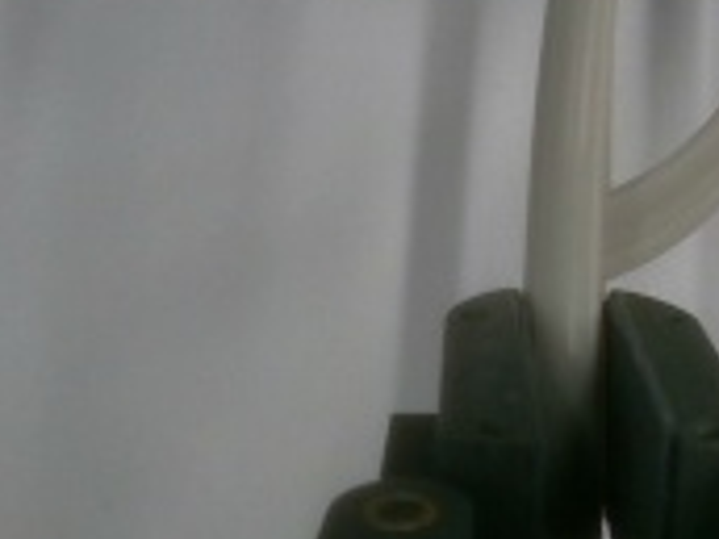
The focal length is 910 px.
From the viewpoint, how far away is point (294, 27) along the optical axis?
0.18 metres

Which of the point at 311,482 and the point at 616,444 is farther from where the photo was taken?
the point at 311,482

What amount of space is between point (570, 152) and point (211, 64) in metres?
0.11

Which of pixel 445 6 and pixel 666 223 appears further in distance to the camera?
pixel 445 6

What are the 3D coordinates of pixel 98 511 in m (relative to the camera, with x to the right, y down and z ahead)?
(-0.046, 0.044, 0.169)

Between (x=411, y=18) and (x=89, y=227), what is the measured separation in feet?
0.24

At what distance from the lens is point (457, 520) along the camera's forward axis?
0.07 metres

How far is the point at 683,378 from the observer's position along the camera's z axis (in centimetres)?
8.0

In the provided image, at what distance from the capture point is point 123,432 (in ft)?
0.56

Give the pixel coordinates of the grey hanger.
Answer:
[578, 119]

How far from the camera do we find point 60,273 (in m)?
0.18

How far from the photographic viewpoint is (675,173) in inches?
6.32

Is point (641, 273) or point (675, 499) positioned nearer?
point (675, 499)

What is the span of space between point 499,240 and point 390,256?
21mm

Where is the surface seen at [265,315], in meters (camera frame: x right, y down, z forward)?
(-0.017, 0.009, 0.172)

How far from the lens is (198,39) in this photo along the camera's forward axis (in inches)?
7.34

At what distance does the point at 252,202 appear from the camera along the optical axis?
6.99 inches
